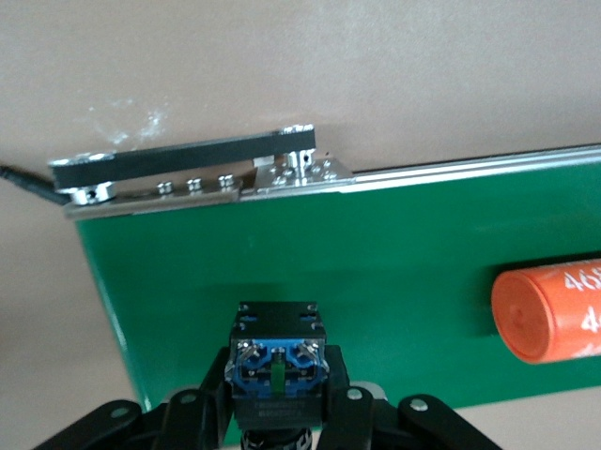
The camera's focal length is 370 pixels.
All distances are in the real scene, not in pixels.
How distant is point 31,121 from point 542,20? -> Estimated: 0.310 m.
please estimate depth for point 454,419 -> Roughly 0.102 m from the viewpoint.
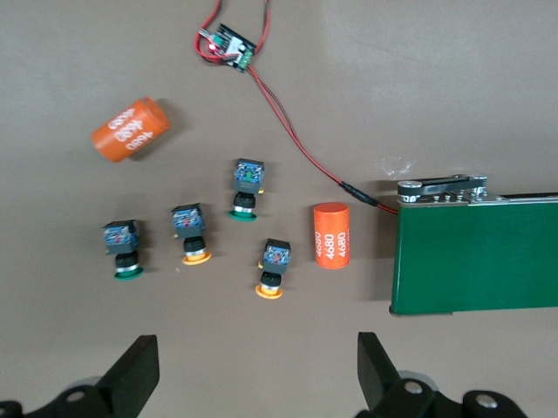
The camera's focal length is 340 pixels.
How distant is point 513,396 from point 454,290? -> Estimated: 0.320 m.
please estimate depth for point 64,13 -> Roughly 0.389 m from the viewpoint.
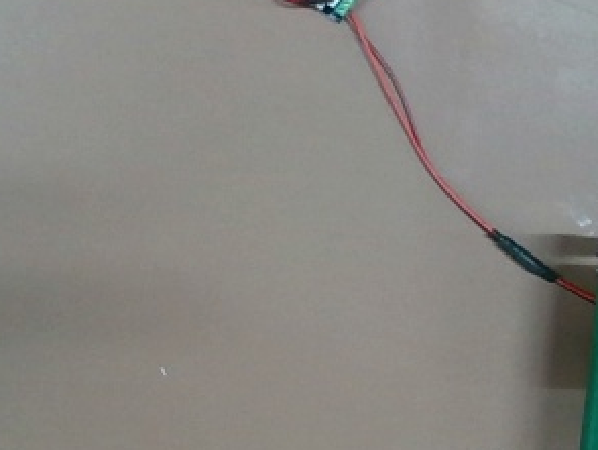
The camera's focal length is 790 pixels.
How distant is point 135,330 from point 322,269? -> Estimated: 0.148 m.
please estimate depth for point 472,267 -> Roughly 0.589 m from the viewpoint.
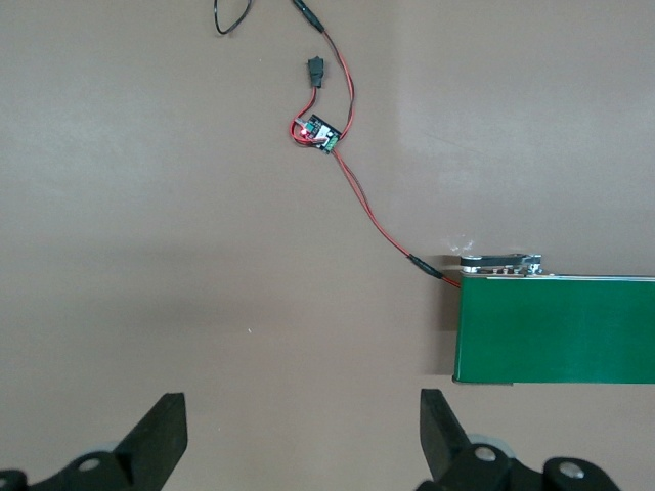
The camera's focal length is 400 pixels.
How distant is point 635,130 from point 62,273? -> Estimated: 0.865 m.
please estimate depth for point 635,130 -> Roughly 0.568 m from the viewpoint.
